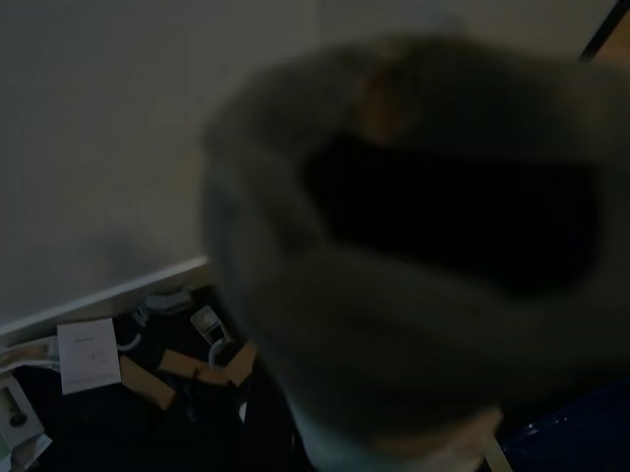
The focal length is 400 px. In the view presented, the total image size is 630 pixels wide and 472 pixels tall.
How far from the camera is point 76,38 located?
0.338m

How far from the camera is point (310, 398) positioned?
0.081 m

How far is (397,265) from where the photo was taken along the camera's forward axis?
0.081 m

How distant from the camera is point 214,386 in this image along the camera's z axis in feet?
2.252

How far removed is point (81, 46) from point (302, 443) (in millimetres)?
390

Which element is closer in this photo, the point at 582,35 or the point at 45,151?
the point at 45,151

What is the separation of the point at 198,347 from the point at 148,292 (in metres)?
0.134

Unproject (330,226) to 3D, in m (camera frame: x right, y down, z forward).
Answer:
(0.002, -0.002, 0.101)

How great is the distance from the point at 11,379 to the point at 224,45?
672mm

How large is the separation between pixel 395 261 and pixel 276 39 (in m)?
0.377

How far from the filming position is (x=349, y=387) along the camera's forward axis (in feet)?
0.257

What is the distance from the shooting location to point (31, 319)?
664 mm

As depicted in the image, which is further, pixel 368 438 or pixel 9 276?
pixel 9 276

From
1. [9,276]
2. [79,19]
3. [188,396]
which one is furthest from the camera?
[188,396]

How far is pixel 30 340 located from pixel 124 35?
1.944 ft

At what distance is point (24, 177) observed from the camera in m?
0.435

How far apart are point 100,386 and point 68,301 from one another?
0.512ft

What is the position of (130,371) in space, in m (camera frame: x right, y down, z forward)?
(-0.335, 0.241, 0.692)

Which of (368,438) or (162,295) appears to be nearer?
(368,438)

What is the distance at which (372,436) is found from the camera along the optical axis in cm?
8.2

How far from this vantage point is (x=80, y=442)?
0.647m

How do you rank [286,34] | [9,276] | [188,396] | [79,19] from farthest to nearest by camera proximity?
[188,396]
[9,276]
[286,34]
[79,19]

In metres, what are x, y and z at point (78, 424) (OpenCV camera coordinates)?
(-0.405, 0.318, 0.655)
